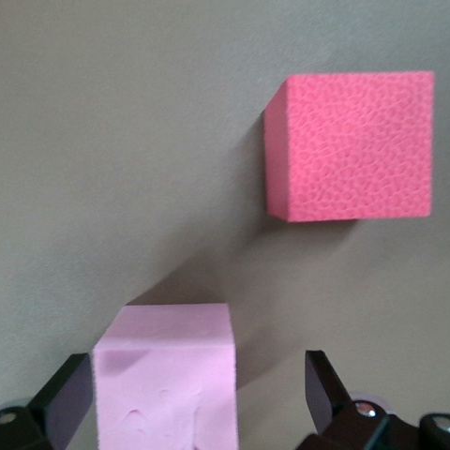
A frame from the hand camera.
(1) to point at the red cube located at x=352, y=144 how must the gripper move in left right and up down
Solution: Right by 64 millimetres / up by 94 millimetres.
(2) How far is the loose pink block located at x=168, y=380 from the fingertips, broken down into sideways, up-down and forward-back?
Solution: Left by 13 millimetres / down by 8 millimetres / back by 4 millimetres.
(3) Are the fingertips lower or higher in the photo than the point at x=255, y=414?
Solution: Higher.
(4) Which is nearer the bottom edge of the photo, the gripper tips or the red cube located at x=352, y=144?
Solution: The gripper tips.
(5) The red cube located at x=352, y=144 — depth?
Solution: 148 millimetres.
